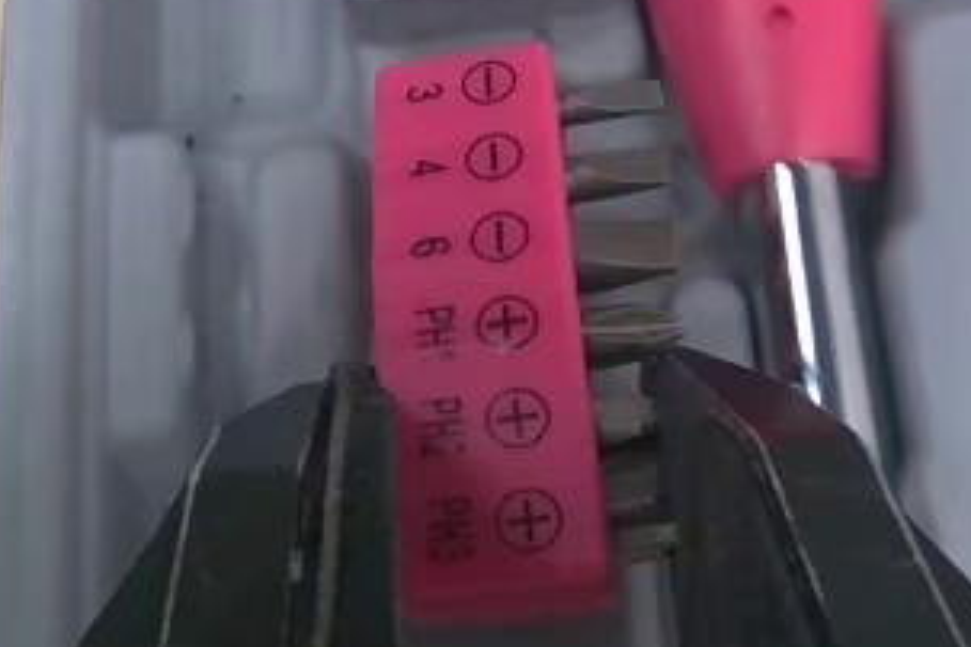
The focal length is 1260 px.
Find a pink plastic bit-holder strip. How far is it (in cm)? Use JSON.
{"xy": [485, 334], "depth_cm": 10.2}
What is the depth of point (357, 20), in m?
0.123
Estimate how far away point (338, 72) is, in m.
0.125
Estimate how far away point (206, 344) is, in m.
0.116
